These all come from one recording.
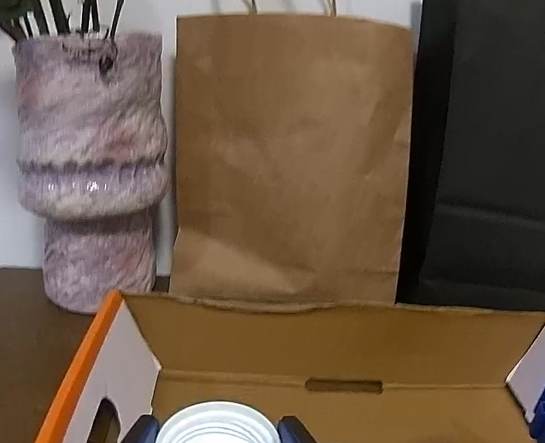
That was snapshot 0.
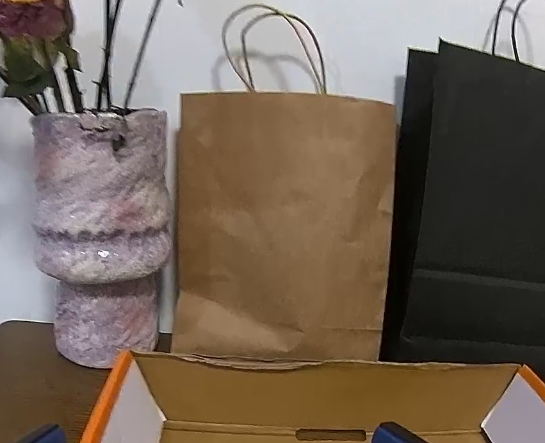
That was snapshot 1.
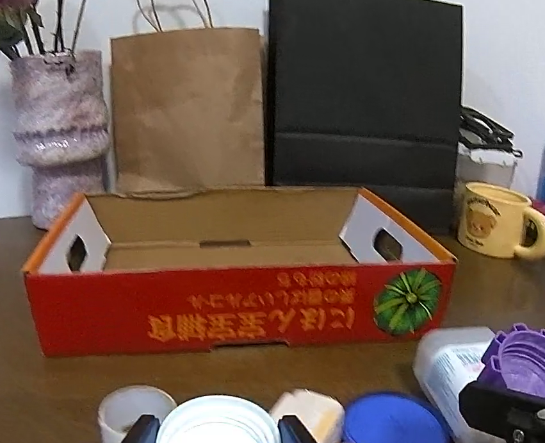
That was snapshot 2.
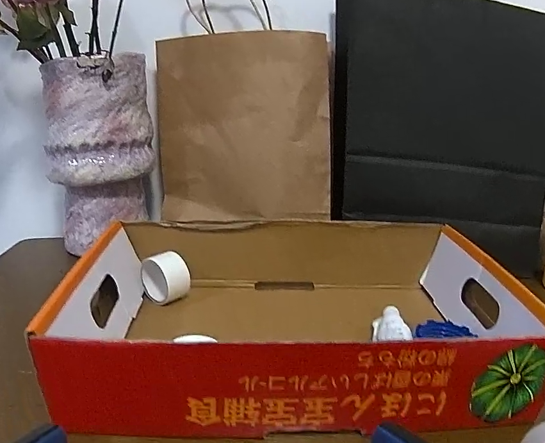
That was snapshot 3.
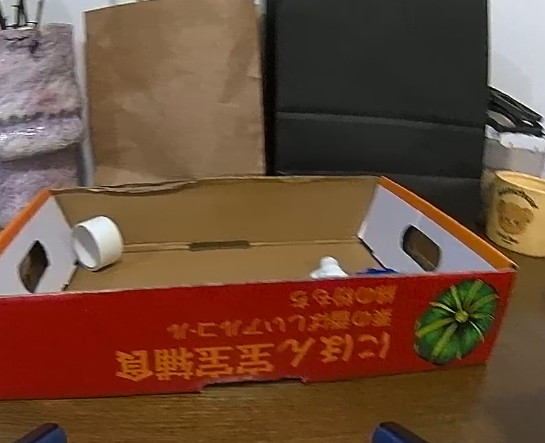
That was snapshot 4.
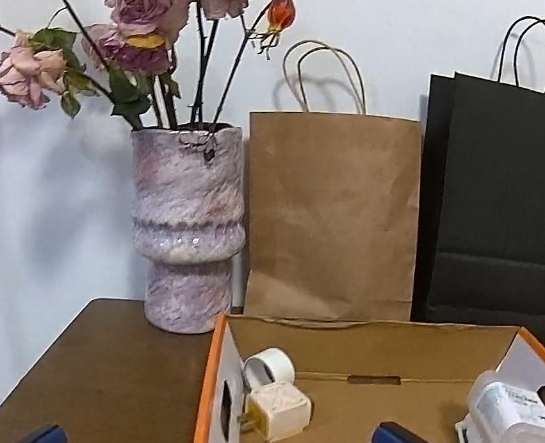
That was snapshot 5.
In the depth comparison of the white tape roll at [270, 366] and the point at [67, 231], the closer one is the white tape roll at [270, 366].
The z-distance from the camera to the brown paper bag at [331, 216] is 55.9 cm.
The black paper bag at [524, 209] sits 50.0 cm from the camera.
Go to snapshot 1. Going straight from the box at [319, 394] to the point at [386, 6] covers 38.6 cm.
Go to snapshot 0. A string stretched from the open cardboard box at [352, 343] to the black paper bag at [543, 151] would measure 22.8 cm.
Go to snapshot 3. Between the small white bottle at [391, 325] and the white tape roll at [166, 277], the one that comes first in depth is the small white bottle.
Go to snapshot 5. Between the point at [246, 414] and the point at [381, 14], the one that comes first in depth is the point at [246, 414].
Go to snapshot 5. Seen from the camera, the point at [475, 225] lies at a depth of 50.7 cm.
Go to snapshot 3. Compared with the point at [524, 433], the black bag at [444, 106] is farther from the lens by 23.3 cm.
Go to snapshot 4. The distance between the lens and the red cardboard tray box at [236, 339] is 24.5 cm.
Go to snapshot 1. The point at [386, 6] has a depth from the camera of 46.0 cm.
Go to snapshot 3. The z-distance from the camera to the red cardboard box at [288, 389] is 24.7 cm.
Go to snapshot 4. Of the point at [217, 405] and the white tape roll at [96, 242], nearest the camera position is the point at [217, 405].
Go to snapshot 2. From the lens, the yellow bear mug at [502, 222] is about 57.1 cm away.
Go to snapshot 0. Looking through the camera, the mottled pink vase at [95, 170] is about 34.8 cm away.
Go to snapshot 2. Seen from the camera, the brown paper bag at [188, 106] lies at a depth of 62.3 cm.
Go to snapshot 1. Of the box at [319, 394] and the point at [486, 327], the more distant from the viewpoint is the point at [486, 327].
